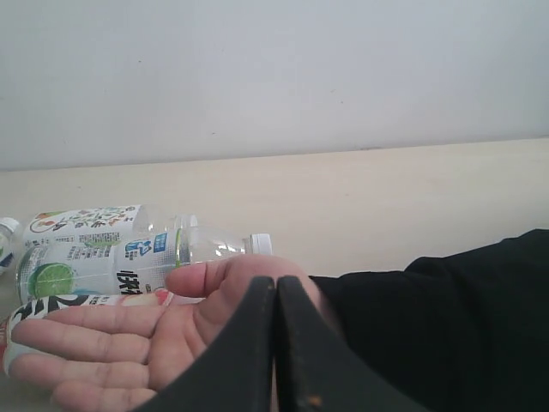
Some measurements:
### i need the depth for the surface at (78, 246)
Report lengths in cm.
39.5 cm

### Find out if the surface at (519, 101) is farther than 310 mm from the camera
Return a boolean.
true

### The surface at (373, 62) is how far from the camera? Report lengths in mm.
636 mm

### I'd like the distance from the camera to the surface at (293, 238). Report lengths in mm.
495 mm

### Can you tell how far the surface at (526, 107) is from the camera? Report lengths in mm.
682 mm

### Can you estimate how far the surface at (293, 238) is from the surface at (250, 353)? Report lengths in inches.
16.5 in

